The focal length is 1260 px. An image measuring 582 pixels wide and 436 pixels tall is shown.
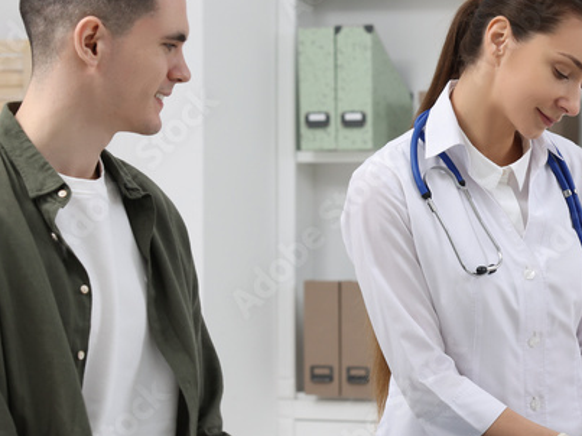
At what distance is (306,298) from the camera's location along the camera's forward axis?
337 centimetres

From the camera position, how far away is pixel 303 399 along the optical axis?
3450 millimetres

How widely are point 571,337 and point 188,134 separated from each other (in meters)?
1.41

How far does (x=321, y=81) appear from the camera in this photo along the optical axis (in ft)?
11.0

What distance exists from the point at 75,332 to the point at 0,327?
89 mm

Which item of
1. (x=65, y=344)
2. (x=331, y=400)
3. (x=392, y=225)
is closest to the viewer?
(x=65, y=344)

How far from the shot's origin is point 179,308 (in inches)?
59.1

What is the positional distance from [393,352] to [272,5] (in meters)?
1.83

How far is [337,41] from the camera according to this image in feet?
10.9

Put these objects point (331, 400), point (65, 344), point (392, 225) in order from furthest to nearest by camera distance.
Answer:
point (331, 400) > point (392, 225) > point (65, 344)

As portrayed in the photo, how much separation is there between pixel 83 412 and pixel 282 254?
7.10 ft

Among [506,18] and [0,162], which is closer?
[0,162]

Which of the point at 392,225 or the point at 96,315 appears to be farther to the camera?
the point at 392,225

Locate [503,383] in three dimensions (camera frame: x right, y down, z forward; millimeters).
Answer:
(317, 248, 1868)

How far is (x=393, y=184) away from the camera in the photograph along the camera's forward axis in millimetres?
1869

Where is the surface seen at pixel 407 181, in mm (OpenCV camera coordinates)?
(175, -55, 1884)

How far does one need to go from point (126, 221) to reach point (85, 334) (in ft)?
0.58

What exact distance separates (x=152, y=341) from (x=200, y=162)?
1.60 m

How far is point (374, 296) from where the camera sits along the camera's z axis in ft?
6.00

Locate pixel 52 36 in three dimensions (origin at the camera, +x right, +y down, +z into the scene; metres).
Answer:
(-0.26, -0.20, 1.46)

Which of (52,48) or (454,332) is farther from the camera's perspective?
(454,332)

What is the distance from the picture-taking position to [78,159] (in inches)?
58.0

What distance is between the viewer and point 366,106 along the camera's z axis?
10.9 ft
